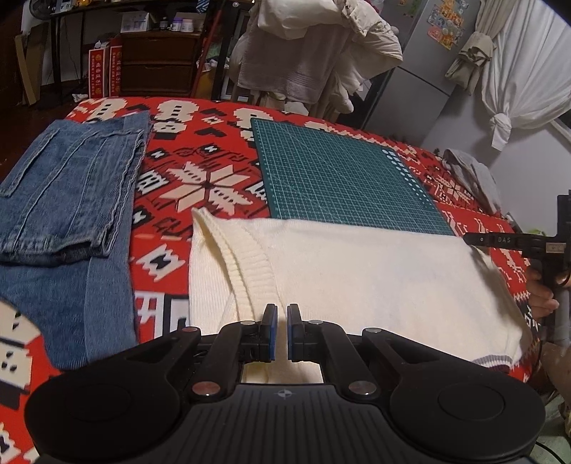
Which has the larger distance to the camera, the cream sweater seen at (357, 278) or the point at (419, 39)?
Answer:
My answer is the point at (419, 39).
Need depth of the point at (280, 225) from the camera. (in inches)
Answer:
About 9.4 in.
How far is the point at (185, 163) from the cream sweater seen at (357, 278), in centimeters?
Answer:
They're about 22.5 cm apart.
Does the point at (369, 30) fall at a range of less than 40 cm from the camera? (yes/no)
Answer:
no
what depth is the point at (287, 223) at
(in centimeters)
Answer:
I'd say 24.2 cm.
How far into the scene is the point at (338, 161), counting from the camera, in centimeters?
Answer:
The camera is 38.5 cm from the point at (338, 161).
